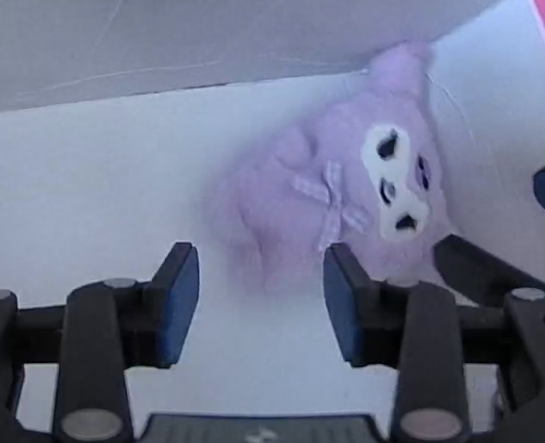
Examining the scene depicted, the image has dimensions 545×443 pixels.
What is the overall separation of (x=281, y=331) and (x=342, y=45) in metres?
0.12

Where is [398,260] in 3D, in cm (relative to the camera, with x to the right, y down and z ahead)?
(5.0, 1.6, 22.9)

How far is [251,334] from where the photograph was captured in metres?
0.22

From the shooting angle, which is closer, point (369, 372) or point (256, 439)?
point (256, 439)

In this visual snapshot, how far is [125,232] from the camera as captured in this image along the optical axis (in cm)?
20.7

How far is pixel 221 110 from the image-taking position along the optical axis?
231 mm

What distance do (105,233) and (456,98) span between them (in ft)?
0.53

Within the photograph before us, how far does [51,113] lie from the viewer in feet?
0.65

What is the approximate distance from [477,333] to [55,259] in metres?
0.15

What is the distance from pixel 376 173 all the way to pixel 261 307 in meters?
0.07

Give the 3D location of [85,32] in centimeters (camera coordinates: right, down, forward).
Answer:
(-5.1, -5.0, 14.4)

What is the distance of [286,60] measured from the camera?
222 mm

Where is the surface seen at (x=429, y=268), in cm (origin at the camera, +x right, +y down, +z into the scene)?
(6.6, 2.1, 24.1)

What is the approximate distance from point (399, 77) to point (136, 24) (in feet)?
0.44

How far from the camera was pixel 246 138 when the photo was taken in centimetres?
23.5

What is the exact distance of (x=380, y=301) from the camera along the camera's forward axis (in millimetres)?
114

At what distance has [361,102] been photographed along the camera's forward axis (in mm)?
233

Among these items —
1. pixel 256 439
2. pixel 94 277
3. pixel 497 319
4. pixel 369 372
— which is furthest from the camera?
pixel 369 372

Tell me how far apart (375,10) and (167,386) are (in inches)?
6.05

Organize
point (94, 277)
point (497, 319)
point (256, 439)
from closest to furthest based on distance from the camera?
point (256, 439)
point (497, 319)
point (94, 277)

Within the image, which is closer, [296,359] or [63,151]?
[63,151]

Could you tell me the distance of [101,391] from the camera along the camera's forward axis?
72 mm

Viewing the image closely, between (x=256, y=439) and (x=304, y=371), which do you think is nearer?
(x=256, y=439)
